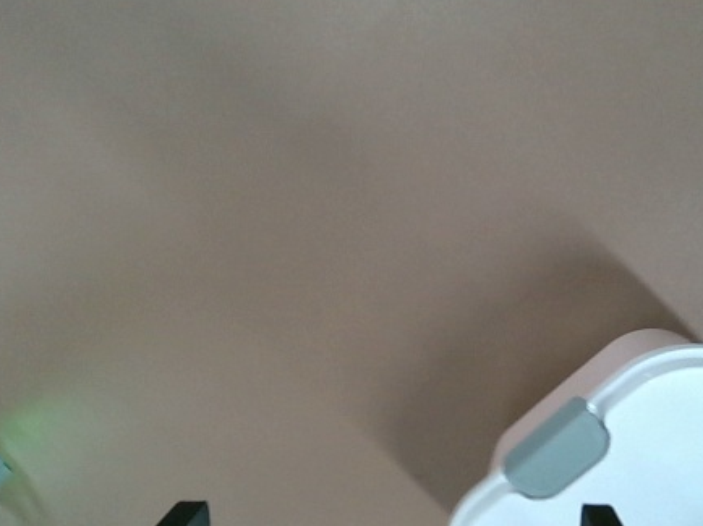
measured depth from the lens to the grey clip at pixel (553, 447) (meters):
0.360
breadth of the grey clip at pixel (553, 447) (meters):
0.036
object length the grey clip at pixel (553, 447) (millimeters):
65
